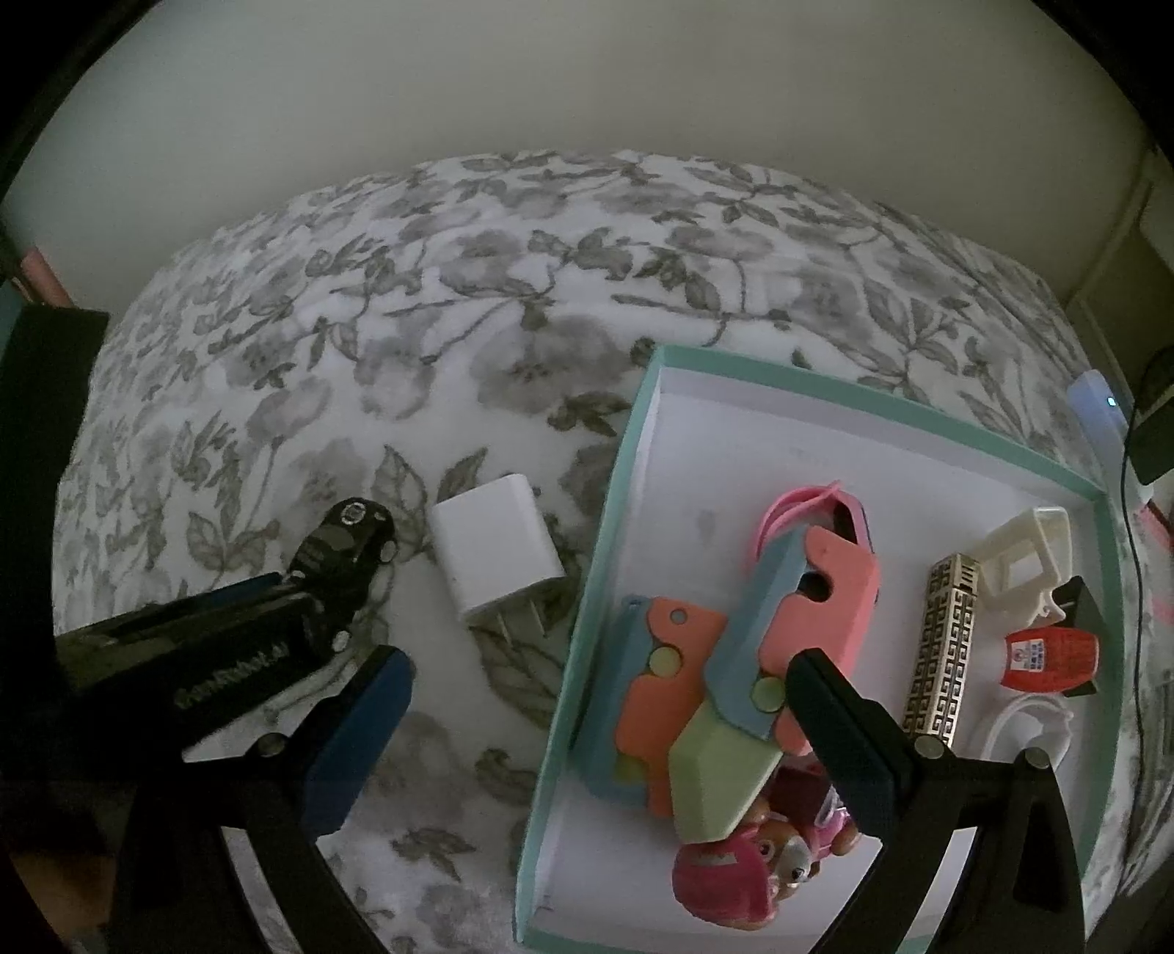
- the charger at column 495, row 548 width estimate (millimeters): 39
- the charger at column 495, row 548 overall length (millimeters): 58
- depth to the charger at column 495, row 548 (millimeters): 152
